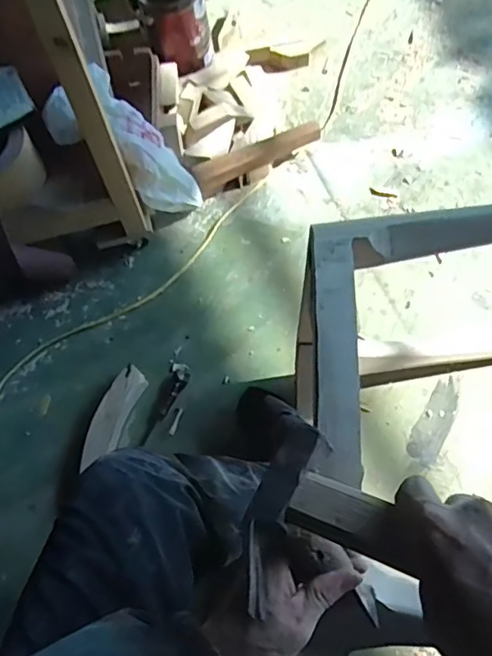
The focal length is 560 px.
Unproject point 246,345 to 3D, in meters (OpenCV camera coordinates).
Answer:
(0.001, 0.036, 1.141)

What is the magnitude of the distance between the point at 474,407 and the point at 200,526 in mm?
681

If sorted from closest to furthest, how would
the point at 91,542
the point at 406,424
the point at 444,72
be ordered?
the point at 91,542 < the point at 406,424 < the point at 444,72

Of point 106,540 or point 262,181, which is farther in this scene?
point 262,181

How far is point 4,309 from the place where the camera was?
1253 millimetres

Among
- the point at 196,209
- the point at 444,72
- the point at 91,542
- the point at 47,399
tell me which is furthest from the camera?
the point at 444,72

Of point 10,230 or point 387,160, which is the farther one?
point 387,160

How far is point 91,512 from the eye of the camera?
48.3 centimetres

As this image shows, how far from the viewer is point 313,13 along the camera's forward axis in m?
1.664

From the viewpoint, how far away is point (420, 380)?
3.501 ft

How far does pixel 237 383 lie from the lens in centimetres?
110.4

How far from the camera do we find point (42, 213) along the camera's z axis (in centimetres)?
113.0

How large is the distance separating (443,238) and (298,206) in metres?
0.733

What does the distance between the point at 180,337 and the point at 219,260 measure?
8.28 inches

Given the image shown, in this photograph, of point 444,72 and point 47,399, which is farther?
point 444,72

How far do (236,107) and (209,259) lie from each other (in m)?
0.407

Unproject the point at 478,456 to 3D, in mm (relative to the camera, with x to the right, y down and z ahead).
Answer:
(418, 231, 983)

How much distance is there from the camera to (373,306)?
115.2cm

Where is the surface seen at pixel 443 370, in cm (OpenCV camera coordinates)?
(37.8, 8.1, 105.9)

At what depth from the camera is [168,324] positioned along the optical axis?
1175mm

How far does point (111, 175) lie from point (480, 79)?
996mm

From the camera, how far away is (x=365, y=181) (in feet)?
4.338

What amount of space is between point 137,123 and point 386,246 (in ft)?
2.230
